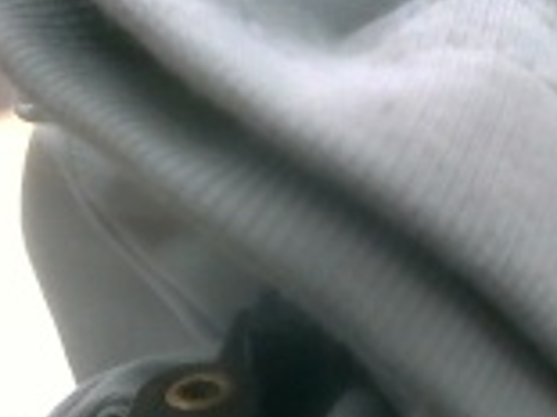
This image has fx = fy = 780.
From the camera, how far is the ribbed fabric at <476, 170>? 0.056 m
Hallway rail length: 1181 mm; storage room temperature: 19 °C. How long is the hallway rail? 1181 mm
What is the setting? The view is too close up to tell the setting, with only a bright area visible at the left edge.
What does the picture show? A blurry close-up of folded grey ribbed fabric, with a dark item bearing a brass-coloured metal ring at the bottom and a bright area at the left.
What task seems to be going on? Possibly handling fabric or clothing
